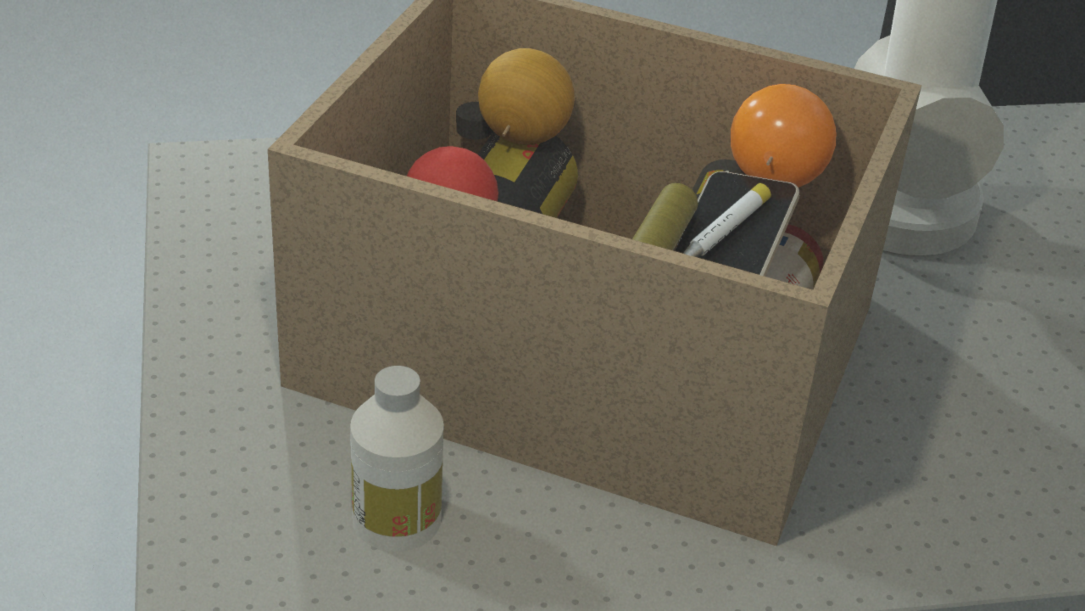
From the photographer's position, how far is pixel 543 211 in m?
1.299

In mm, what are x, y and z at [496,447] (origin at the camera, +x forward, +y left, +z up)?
(1223, 34, -106)

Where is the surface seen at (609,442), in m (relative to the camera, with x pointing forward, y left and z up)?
(1.176, -0.048, -0.098)

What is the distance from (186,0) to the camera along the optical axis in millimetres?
3230

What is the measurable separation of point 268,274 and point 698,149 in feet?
1.231

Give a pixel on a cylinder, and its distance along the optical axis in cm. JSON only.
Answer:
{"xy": [668, 216], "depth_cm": 119.0}

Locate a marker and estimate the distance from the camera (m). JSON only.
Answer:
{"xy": [728, 221], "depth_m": 1.202}

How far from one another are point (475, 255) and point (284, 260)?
0.524ft

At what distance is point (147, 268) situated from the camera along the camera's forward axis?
1.379 metres

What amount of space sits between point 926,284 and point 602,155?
1.000 ft

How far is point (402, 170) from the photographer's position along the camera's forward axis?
1.355 metres

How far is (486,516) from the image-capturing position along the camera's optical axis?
1.179m

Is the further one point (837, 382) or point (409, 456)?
point (837, 382)

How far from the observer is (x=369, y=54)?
4.080ft

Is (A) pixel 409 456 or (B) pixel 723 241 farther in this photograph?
(B) pixel 723 241

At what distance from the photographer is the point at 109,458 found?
87.97 inches

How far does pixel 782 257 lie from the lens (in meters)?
1.274

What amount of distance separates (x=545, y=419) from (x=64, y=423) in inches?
50.67

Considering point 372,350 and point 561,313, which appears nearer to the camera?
point 561,313
